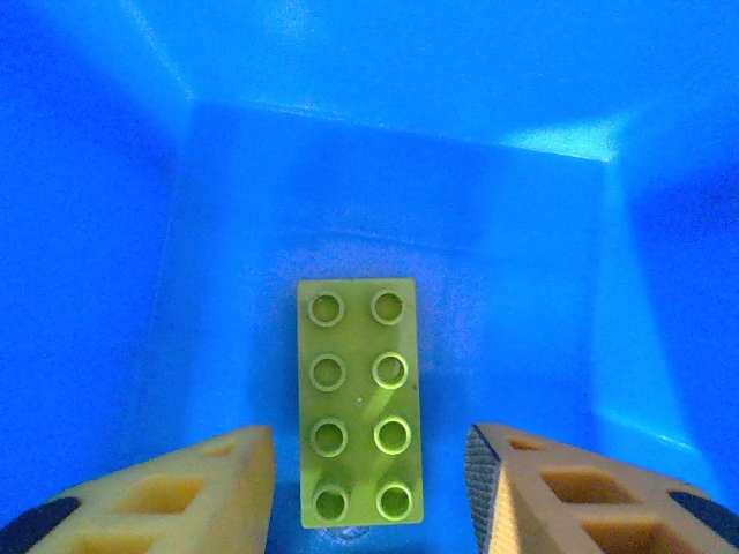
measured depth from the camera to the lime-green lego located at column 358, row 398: 11.4 cm
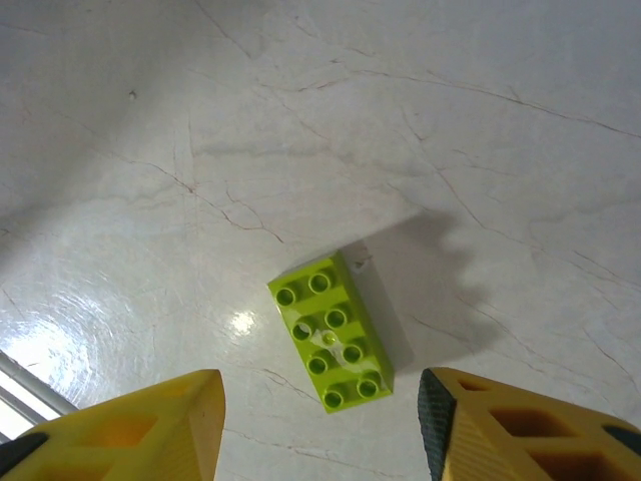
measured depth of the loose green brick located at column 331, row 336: 16.5 cm
